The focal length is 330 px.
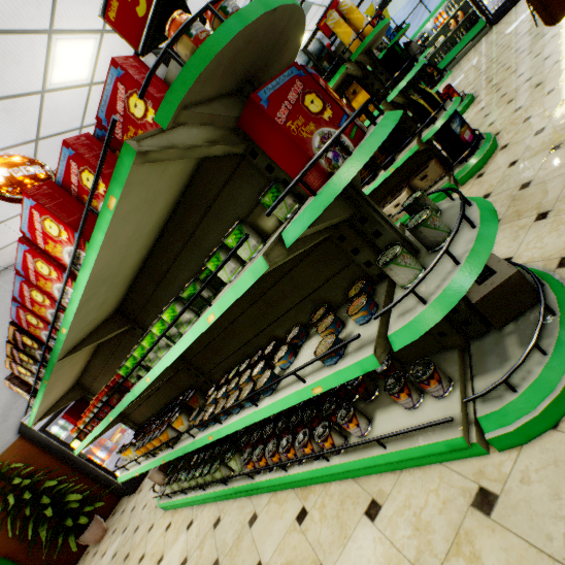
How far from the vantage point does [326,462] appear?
205 cm

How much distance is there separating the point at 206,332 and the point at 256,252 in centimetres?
130

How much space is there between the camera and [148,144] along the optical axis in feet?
3.94

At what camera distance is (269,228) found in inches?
73.8

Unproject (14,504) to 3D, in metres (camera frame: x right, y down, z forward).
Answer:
(-4.57, 3.82, 5.80)

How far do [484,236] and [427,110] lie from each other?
3.21 m

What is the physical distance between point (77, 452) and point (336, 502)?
10.9 ft

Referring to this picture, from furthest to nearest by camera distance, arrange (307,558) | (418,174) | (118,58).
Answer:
(418,174) > (307,558) > (118,58)

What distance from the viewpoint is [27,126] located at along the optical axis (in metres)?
5.23

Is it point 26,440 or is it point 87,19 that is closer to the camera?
point 87,19

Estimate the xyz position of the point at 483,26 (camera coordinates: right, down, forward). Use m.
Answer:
(7.53, -9.55, 12.24)

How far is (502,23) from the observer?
433 inches

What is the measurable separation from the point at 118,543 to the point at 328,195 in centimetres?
600

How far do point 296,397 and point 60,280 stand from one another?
1.48 metres

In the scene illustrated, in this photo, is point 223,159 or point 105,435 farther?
point 105,435

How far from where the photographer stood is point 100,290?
6.63 feet

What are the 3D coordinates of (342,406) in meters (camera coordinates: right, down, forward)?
(0.38, 0.78, 2.03)

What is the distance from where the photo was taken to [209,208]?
1.96m

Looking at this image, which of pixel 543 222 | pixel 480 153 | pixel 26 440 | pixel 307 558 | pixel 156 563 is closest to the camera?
pixel 307 558

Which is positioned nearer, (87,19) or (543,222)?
(543,222)

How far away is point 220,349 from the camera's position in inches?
108

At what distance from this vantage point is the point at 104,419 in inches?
115

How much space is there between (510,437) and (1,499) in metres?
7.83
